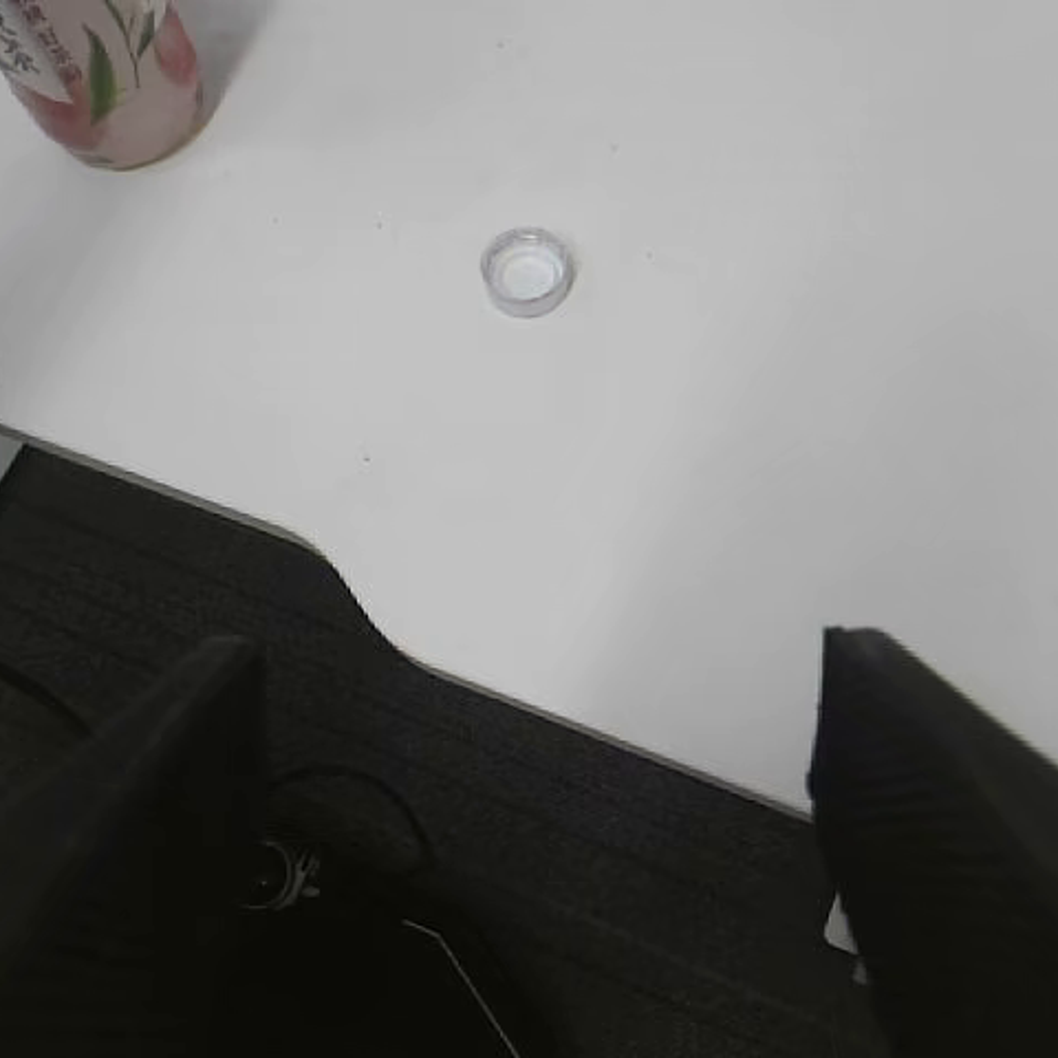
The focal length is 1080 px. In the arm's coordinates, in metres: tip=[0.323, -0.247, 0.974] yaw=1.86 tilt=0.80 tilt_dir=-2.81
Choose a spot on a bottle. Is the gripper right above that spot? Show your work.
Bottle: at (104, 71)
Spot straight below the gripper: (578, 884)
Gap right in the image ≈ -0.149 m
Gap up in the image ≈ 0.245 m
Image right, in the arm's axes = (cos(yaw), sin(yaw)) = (cos(1.86), sin(1.86)) = (-0.285, 0.958)
Image up, in the arm's axes = (-sin(yaw), cos(yaw)) = (-0.958, -0.285)
Move = gap right × image right + gap up × image up = -0.149 × (-0.285, 0.958) + 0.245 × (-0.958, -0.285) = (-0.192, -0.213) m
Goal = tip + move = (0.323, -0.247) + (-0.192, -0.213) = (0.131, -0.460) m
Length of the move = √((-0.192)² + (-0.213)²) = 0.287 m
Lined up (within 0.02 m)? 0.287 ≥ 0.02, so no
